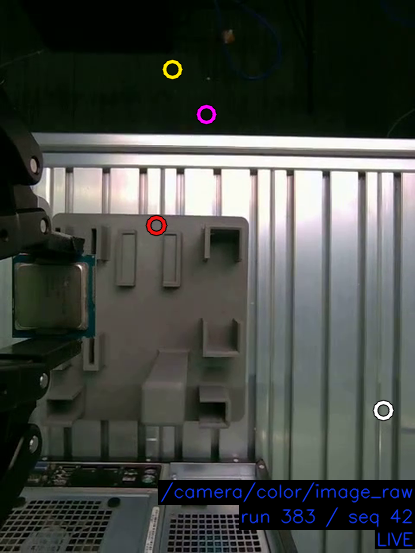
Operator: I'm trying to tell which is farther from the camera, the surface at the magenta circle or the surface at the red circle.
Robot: surface at the magenta circle
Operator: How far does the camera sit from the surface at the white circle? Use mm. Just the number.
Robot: 374
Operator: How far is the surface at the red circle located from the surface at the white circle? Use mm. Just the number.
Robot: 320
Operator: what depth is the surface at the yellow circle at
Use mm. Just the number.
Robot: 1229
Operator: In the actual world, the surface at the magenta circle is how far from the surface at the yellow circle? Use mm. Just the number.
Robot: 205
